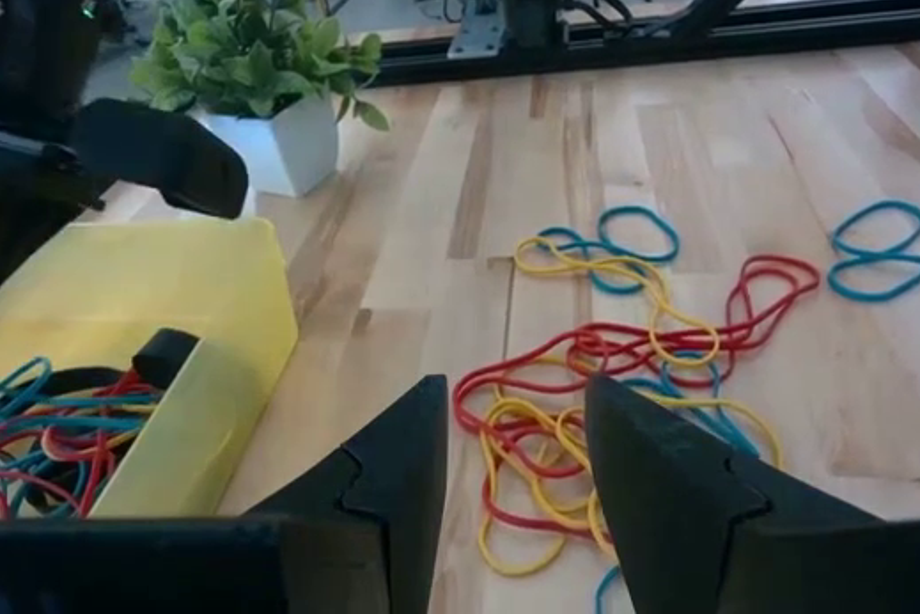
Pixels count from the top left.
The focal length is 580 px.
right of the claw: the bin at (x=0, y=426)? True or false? False.
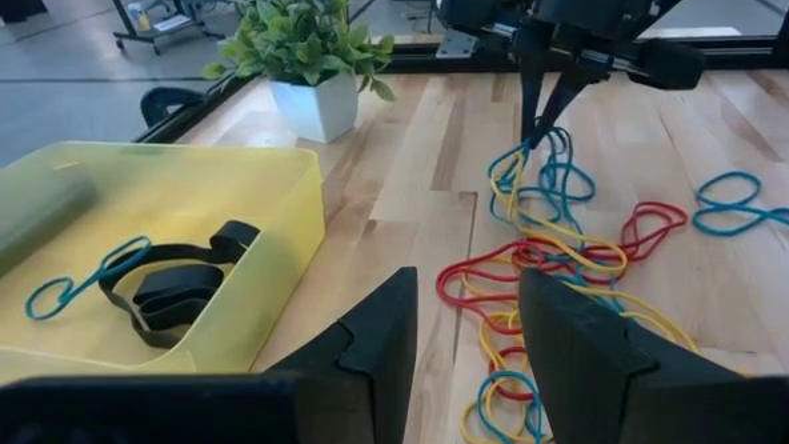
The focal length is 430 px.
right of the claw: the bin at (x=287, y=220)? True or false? False.
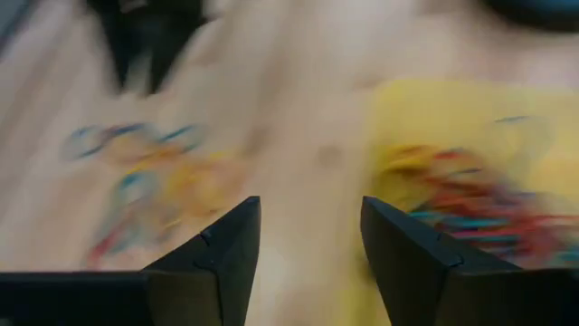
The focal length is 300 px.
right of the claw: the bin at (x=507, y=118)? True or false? True.
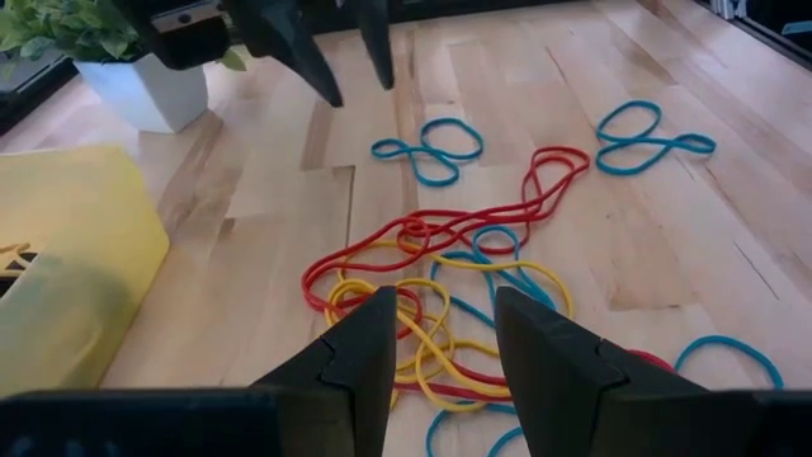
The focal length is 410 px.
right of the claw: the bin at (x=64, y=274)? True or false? False.
